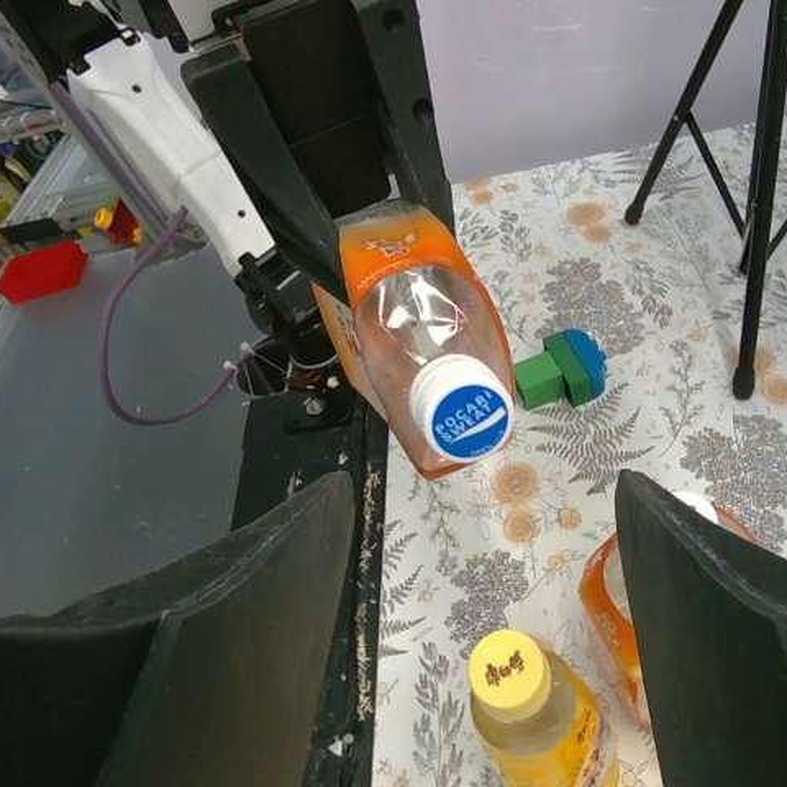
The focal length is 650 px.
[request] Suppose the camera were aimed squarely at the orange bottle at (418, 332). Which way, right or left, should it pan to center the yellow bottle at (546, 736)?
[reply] right
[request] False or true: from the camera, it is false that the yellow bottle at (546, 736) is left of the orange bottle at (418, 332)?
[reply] true
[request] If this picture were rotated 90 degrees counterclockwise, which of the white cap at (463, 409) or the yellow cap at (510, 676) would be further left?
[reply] the white cap
